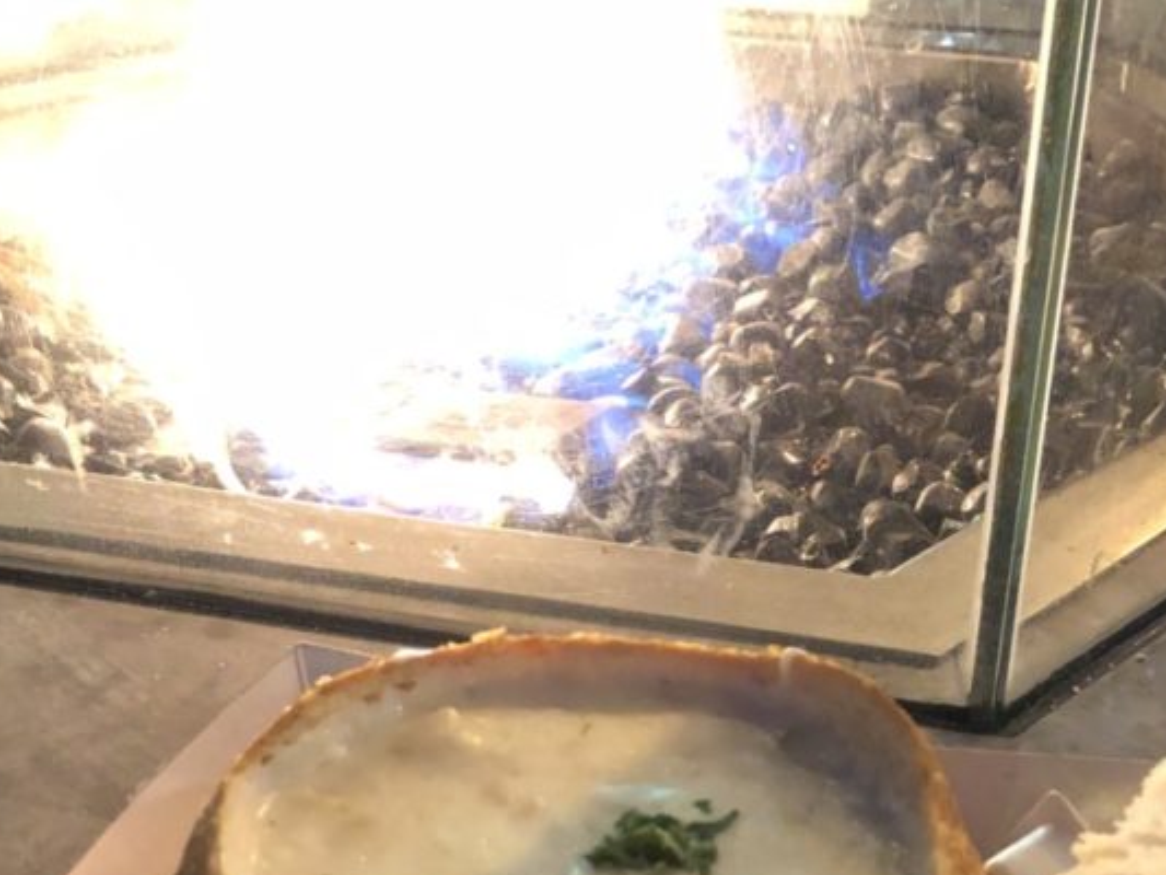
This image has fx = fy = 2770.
Q1. Before I go further, how long is the chopped green herb garnish? Measure in metres.
A1. Roughly 0.023 meters

Q2. Of the two, the fire pit seen at <696, 357> and the chopped green herb garnish, which one is farther back?
A2. The fire pit

